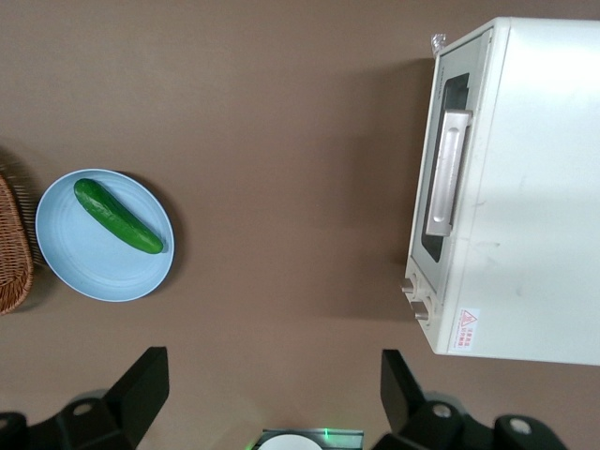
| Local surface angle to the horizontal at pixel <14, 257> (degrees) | 6 |
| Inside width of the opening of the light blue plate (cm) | 21.1 |
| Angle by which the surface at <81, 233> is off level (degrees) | 1 |
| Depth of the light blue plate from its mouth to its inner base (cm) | 1.7 |
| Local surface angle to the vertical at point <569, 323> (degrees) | 89 |
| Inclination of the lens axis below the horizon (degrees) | 73 |
